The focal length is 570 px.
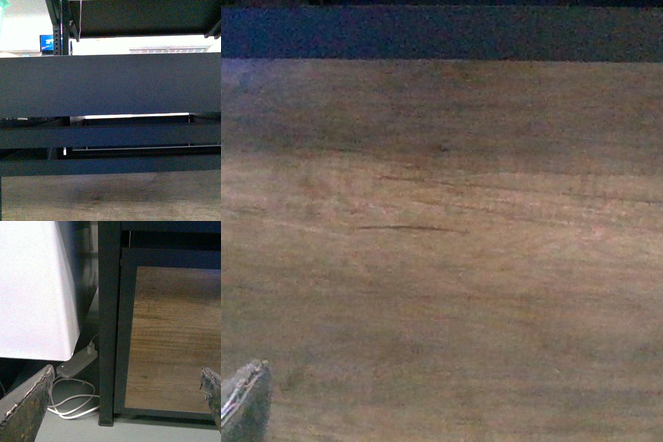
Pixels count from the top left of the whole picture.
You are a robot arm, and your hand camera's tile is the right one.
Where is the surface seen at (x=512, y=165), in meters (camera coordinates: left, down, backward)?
(-0.046, -0.035, -0.364)

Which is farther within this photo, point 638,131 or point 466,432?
point 466,432

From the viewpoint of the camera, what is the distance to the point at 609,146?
35.4 cm

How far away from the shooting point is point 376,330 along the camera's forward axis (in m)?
0.430

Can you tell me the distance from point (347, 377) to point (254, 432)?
1.269 ft

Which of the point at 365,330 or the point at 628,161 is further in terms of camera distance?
the point at 365,330

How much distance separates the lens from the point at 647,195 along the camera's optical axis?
366 millimetres

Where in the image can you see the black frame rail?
(452,33)

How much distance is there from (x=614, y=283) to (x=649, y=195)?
2.71 inches

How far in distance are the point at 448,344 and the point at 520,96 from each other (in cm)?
19.5

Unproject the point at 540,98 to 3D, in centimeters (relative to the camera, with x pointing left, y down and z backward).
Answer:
(-5.9, -7.3, -34.6)

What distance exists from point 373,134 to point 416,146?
28mm

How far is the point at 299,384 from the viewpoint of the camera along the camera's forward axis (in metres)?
0.470

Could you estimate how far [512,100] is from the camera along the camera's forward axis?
1.139 ft

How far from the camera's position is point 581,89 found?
34.1 centimetres

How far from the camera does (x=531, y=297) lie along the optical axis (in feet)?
1.331

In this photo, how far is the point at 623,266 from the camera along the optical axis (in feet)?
1.276
